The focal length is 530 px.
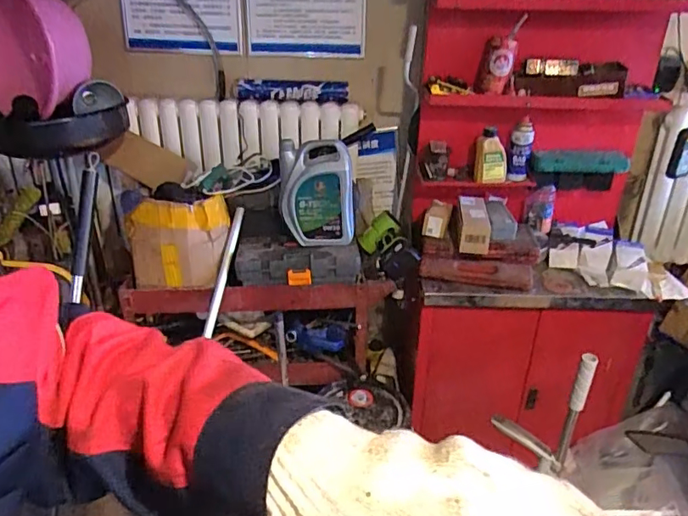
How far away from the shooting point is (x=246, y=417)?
273 mm

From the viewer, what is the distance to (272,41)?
1.88 m

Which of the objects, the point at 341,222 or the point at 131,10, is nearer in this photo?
the point at 341,222

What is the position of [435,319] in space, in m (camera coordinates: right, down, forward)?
(0.284, 0.191, 1.637)

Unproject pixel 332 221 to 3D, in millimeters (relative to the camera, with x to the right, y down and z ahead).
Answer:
(-33, -109, 1552)

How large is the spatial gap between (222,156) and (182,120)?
19.3 centimetres

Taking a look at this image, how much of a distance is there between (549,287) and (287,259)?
814 millimetres

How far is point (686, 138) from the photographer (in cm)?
139.6

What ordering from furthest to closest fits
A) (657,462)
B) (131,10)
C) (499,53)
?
(131,10), (657,462), (499,53)

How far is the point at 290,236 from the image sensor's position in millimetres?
1620

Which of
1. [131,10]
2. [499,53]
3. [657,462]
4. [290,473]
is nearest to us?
[290,473]

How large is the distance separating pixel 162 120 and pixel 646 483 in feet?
6.48

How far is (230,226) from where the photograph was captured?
5.133 ft

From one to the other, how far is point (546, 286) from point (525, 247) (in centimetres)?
15.8

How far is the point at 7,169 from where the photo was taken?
6.069ft

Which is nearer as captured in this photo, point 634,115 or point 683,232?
point 634,115

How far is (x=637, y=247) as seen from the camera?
167.2cm

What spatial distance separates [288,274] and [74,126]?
2.391 ft

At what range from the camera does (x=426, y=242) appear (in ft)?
5.32

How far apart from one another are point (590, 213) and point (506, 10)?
0.74 m

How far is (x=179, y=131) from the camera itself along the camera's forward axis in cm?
195.4

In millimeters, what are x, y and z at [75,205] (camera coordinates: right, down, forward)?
(-946, -184, 1863)

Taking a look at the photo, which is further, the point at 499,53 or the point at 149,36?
the point at 149,36
